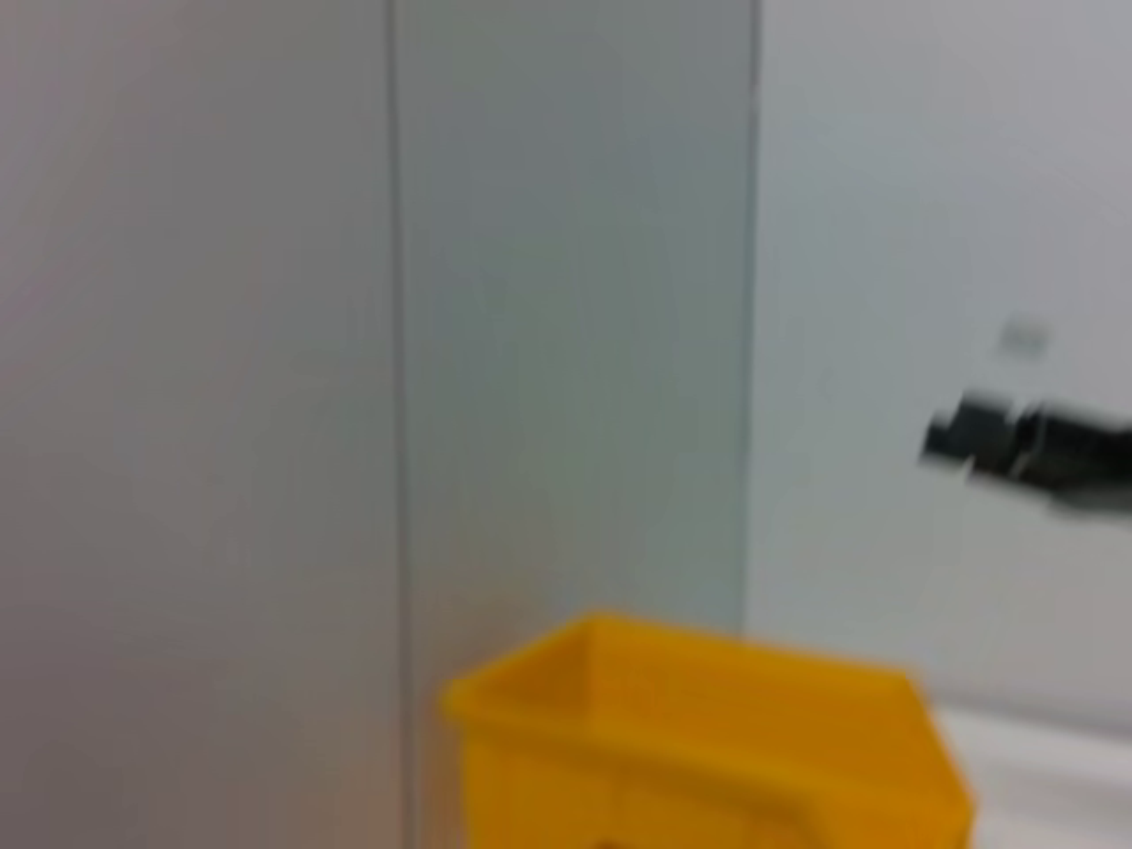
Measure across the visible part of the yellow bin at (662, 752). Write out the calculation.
Real span ≈ 22.6 cm
Edges: (464, 732), (934, 732)
Span in pixels = 934 − 464 = 470 px
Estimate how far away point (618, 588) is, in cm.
73.0
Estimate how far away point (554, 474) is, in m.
0.65
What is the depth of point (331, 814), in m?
0.50
